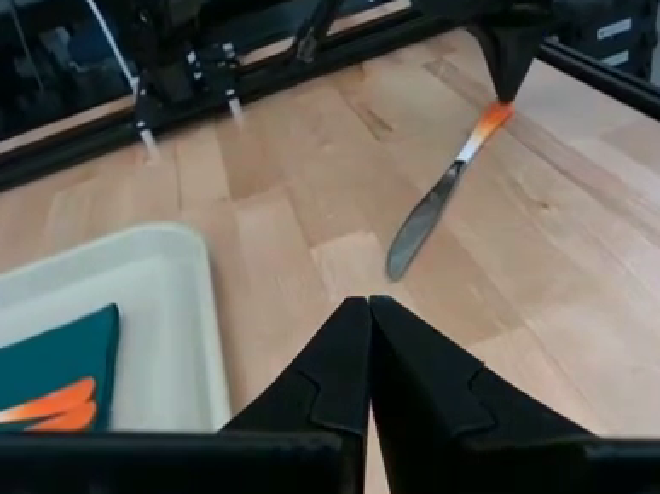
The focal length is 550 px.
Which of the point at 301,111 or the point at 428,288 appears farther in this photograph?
the point at 301,111

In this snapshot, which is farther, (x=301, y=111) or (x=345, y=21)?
(x=345, y=21)

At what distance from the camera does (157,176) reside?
0.56 m

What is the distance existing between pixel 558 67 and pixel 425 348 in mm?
538

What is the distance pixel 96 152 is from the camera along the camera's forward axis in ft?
2.10

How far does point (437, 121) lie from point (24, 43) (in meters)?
0.73

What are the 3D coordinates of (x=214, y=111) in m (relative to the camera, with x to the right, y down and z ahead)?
(-0.139, -0.161, 0.646)

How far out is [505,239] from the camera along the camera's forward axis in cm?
36.8

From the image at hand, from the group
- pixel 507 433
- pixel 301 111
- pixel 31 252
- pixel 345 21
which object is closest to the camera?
pixel 507 433

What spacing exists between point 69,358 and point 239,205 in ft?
0.62

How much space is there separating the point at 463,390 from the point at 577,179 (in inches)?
14.55

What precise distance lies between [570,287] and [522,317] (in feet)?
0.12

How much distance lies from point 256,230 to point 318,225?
0.170 feet

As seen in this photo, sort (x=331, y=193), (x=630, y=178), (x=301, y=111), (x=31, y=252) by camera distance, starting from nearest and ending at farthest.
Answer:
(x=630, y=178)
(x=331, y=193)
(x=31, y=252)
(x=301, y=111)

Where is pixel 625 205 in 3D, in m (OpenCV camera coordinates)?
(0.191, -0.027, 0.366)

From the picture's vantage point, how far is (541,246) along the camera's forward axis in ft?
1.16

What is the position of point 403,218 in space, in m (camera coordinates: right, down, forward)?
(0.053, -0.021, 0.410)

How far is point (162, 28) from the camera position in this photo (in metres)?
0.56

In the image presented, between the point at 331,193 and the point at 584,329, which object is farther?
the point at 331,193

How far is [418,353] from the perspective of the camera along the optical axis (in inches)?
3.22

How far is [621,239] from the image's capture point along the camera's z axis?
1.129 feet

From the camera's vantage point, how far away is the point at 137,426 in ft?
1.03

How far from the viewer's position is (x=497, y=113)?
492mm
